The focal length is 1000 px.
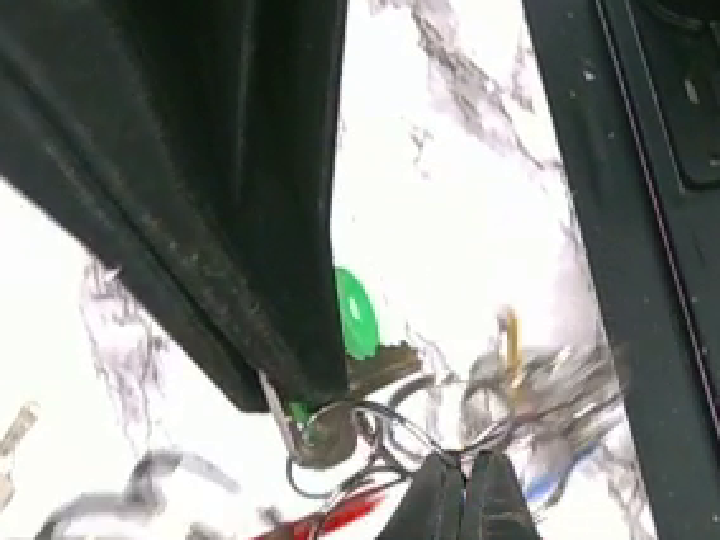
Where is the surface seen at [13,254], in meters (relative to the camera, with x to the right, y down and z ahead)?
(-0.150, -0.005, 0.464)

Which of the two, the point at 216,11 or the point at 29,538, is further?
the point at 29,538

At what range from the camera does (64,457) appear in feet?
1.414

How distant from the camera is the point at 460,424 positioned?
16.04 inches

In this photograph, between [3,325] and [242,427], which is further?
[3,325]

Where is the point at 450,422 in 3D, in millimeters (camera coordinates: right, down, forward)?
(38, 63, 408)

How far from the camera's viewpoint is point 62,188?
0.142 m

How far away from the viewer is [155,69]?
0.129 m

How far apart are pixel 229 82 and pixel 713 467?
1.022ft

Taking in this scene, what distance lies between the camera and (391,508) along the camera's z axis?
1.319 ft

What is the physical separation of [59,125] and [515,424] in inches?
11.74

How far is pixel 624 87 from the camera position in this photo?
45.0 centimetres

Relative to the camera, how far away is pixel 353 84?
1.521 feet

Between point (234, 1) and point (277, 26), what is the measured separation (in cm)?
1.1

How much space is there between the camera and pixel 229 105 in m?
0.147

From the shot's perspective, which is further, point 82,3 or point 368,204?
point 368,204
